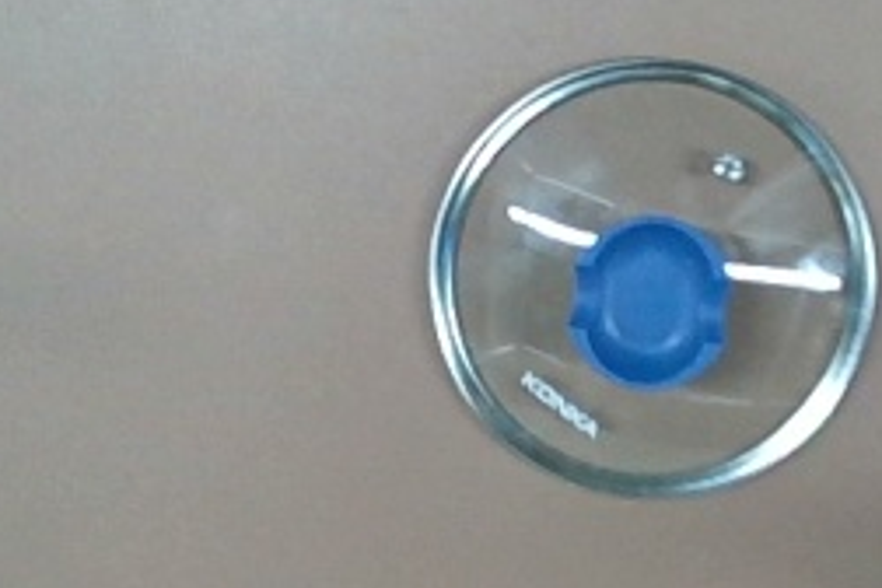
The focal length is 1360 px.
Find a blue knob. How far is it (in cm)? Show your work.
Pixel: (649, 278)
Opposite edges: (649, 215), (649, 390)
Size in the image = 390 - 215 = 175 px
Actual size ≈ 6.3 cm
Distance = focal length × actual size / size in the image = 1360 × 6.3 / 175 = 49.0 cm
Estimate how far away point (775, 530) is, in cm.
55.8
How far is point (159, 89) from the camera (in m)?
0.530
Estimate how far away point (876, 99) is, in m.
0.523
